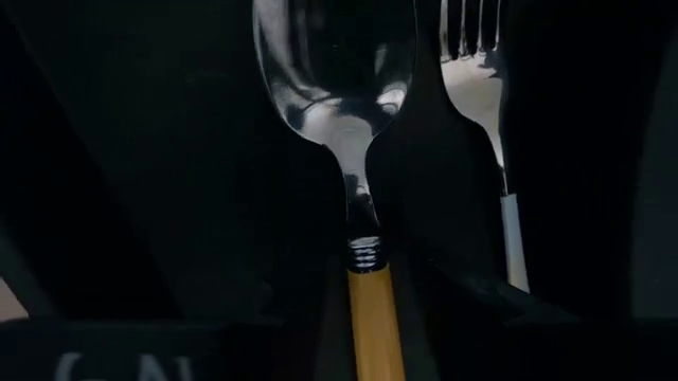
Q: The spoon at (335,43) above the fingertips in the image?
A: Yes
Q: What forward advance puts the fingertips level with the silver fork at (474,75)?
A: 0.012 meters
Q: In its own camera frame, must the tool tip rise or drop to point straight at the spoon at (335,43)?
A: Up
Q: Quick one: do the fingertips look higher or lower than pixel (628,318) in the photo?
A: Higher
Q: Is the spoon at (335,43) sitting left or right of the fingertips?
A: Left
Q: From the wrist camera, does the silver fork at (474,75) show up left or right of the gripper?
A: Right
